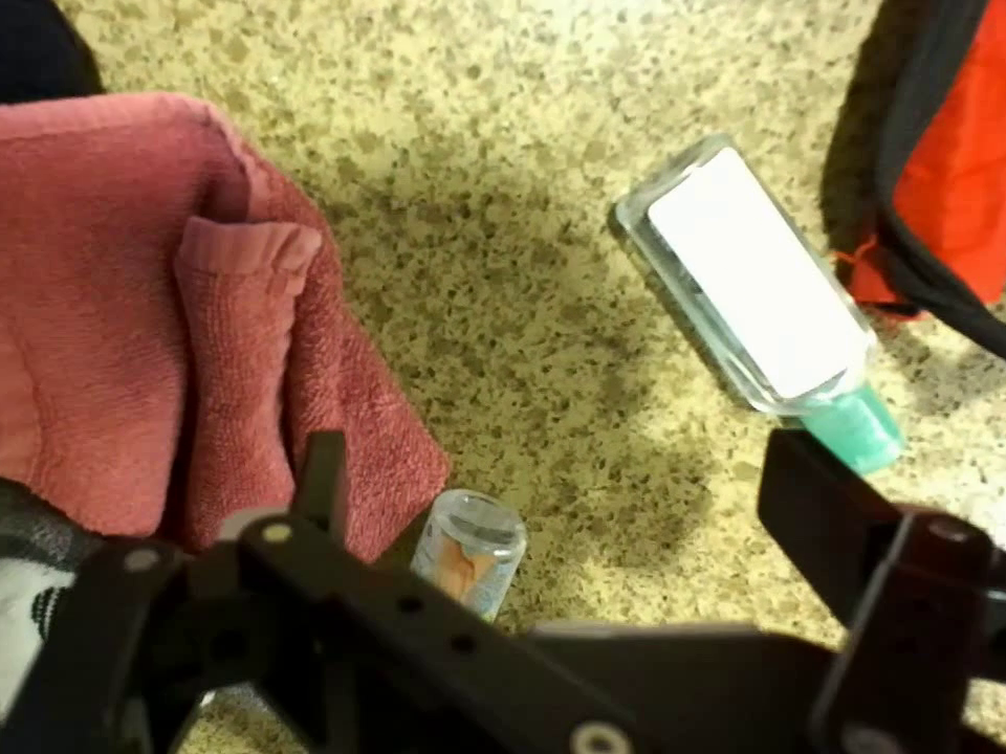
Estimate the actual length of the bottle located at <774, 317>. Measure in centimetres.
approximately 11.5 centimeters
